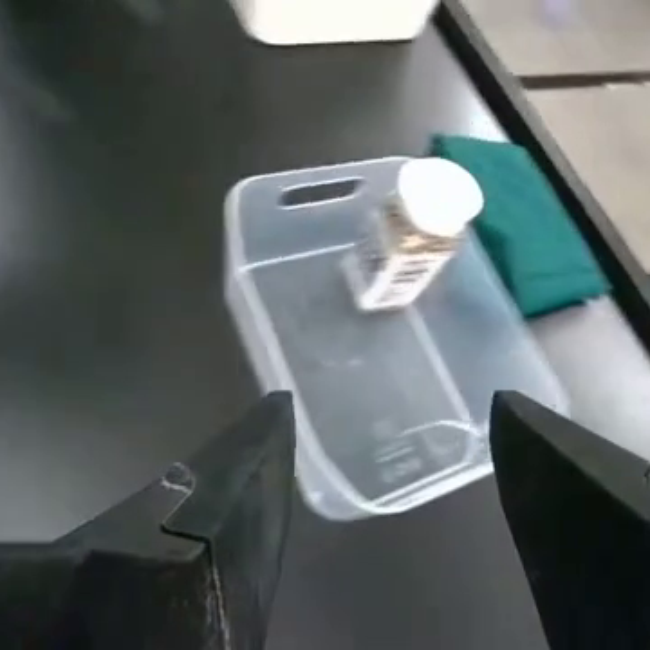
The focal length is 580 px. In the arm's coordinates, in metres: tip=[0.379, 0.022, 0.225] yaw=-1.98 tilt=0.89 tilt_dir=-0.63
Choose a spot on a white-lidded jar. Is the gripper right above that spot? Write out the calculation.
White-lidded jar: at (412, 230)
Going straight down, the gripper lands at: (248, 566)
Offset right in the picture ≈ 0.069 m
Offset up in the picture ≈ 0.175 m
Picture right, in the arm's axes = (cos(yaw), sin(yaw)) = (cos(-1.98), sin(-1.98)) = (-0.398, -0.917)
Picture up, in the arm's axes = (-sin(yaw), cos(yaw)) = (0.917, -0.398)
Move = offset right × picture right + offset up × picture up = 0.069 × (-0.398, -0.917) + 0.175 × (0.917, -0.398) = (0.133, -0.133) m
Goal = tip + move = (0.379, 0.022) + (0.133, -0.133) = (0.512, -0.111) m
Length of the move = √(0.133² + (-0.133)²) = 0.188 m
Lined up (within 0.02 m)? 0.188 ≥ 0.02, so no
